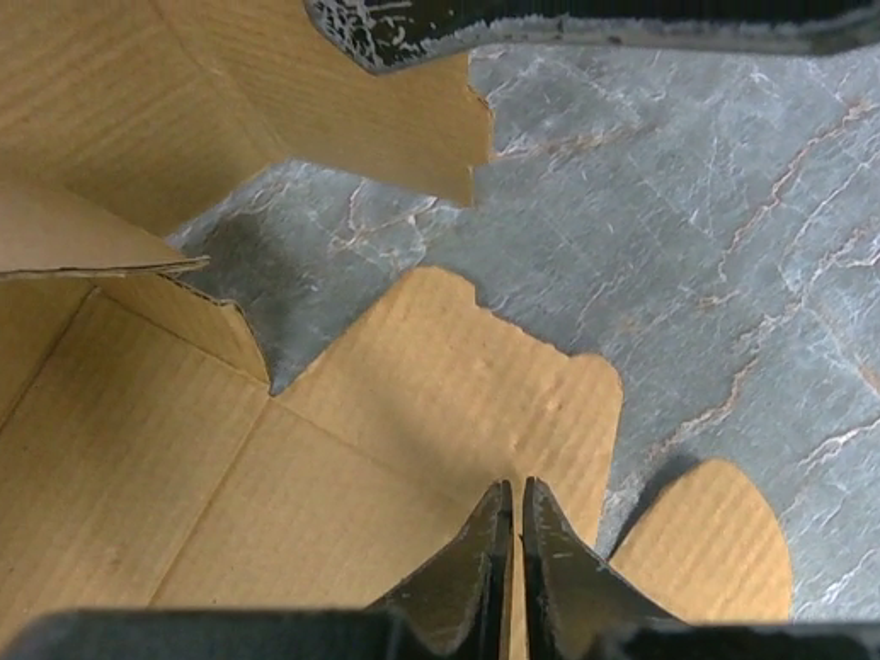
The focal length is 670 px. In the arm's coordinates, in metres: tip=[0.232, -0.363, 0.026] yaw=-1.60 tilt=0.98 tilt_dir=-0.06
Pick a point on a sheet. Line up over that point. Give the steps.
Sheet: pixel (431, 409)
Spot straight below the gripper: (513, 496)
Gap right in the image ≈ -0.020 m
Gap up in the image ≈ 0.020 m
Image right, in the arm's axes = (cos(yaw), sin(yaw)) = (cos(-1.60), sin(-1.60)) = (-0.029, -1.000)
Image up, in the arm's axes = (-sin(yaw), cos(yaw)) = (1.000, -0.029)
Move = gap right × image right + gap up × image up = -0.020 × (-0.029, -1.000) + 0.020 × (1.000, -0.029) = (0.021, 0.019) m
Target = tip + move = (0.232, -0.363) + (0.021, 0.019) = (0.253, -0.344) m
Distance to move = √(0.021² + 0.019²) = 0.028 m
Lined up already (within 0.02 m)? 0.028 ≥ 0.02, so no
